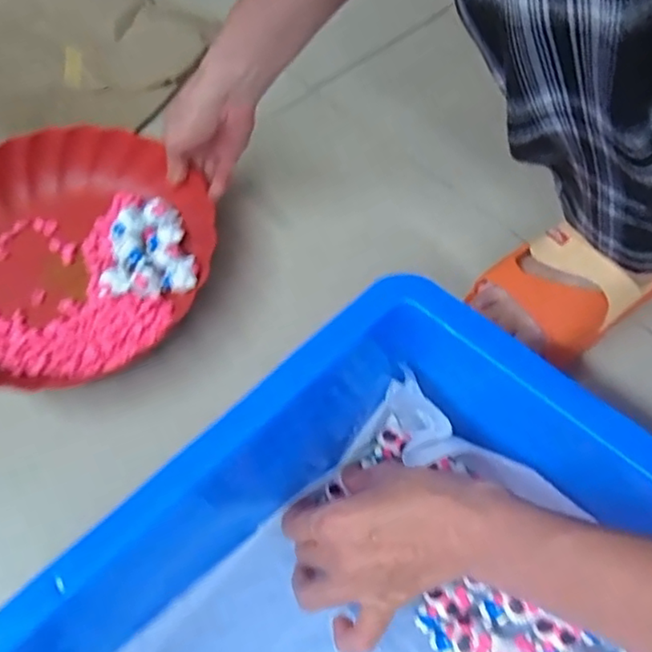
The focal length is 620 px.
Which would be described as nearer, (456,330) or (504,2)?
(504,2)

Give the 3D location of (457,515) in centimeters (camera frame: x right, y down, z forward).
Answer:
(6.5, 9.4, 30.4)

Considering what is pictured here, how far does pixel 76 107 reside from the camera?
2.152ft

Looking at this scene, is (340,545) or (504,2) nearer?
(504,2)

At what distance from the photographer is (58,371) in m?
0.49

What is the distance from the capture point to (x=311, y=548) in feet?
1.15

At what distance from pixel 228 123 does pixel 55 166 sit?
170 mm

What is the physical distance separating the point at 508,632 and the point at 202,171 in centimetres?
42.2

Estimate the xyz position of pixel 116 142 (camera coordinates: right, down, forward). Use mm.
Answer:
(-185, -162, 552)

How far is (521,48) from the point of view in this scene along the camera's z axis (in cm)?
20.2

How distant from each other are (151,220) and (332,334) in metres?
0.28

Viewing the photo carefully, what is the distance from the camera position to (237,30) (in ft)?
1.44

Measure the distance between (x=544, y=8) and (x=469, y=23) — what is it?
0.159 ft

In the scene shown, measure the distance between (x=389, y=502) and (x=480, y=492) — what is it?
0.159 ft

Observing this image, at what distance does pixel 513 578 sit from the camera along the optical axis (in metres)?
0.29

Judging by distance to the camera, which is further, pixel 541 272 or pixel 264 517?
pixel 541 272

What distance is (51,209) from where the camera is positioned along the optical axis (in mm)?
560

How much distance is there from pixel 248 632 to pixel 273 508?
0.264 ft

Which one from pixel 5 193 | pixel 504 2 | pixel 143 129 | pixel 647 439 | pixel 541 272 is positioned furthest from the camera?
pixel 143 129

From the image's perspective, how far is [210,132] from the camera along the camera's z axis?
0.50 metres

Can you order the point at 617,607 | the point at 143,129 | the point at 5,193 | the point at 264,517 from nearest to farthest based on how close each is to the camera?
the point at 617,607 < the point at 264,517 < the point at 5,193 < the point at 143,129

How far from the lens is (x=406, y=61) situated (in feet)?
2.26

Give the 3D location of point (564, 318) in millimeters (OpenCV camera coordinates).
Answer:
(171, -5, 446)
